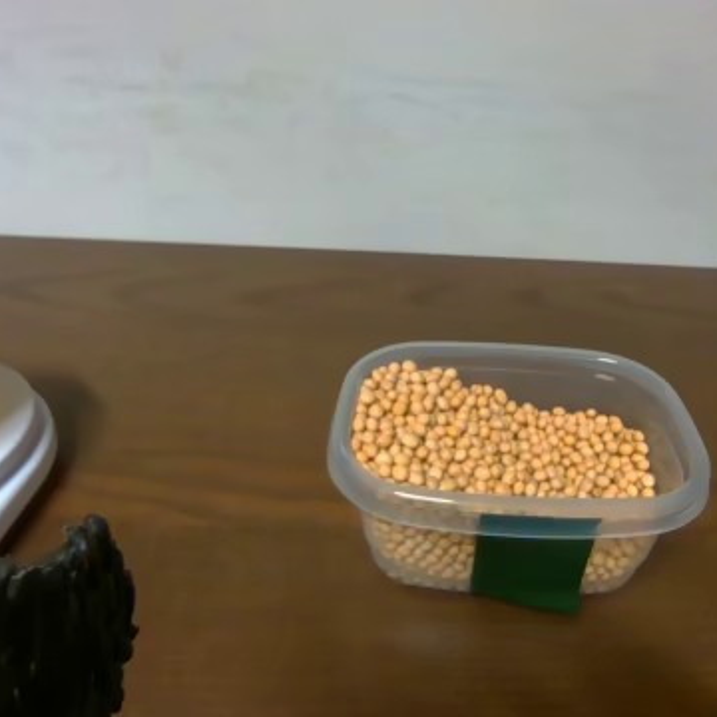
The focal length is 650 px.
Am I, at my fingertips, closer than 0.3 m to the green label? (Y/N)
Y
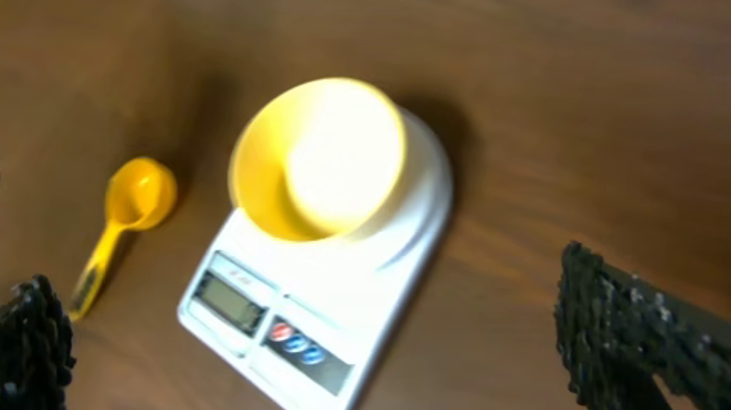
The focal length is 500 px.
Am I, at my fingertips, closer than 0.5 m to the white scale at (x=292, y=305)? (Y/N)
Y
